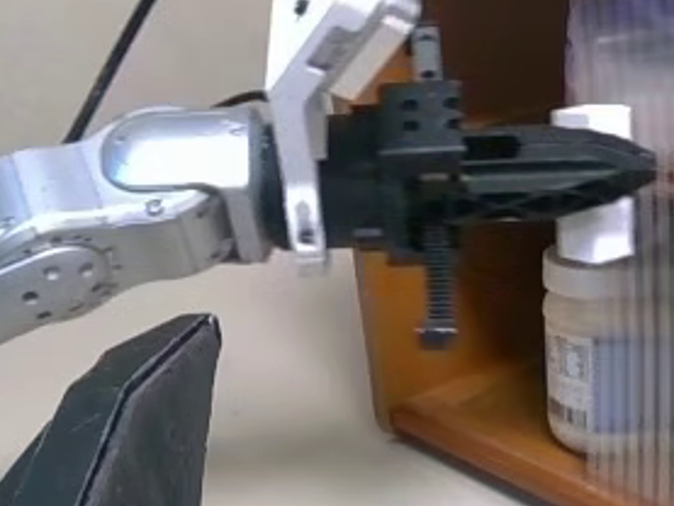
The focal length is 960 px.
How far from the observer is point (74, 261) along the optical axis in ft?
1.013

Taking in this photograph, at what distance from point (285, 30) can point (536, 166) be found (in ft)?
0.332

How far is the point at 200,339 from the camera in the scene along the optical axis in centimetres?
10.7

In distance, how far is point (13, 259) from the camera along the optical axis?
0.999 feet

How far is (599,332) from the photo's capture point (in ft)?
1.234

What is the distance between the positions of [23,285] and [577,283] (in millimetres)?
210

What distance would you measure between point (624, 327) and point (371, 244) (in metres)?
0.110

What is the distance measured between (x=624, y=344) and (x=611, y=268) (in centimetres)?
3.0

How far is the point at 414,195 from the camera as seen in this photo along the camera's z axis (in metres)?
0.321

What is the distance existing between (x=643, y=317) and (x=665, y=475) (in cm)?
6.3

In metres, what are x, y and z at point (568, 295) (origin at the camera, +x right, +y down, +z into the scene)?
(0.095, 0.017, 0.384)

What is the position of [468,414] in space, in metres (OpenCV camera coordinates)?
(0.066, 0.081, 0.471)

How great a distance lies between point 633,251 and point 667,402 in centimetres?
5.9

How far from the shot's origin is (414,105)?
324 millimetres

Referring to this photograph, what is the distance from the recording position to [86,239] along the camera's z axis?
0.308m

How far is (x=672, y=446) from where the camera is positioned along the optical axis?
0.358m

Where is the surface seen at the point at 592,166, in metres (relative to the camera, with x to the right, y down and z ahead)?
(0.091, -0.031, 0.335)

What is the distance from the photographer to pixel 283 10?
30.2cm
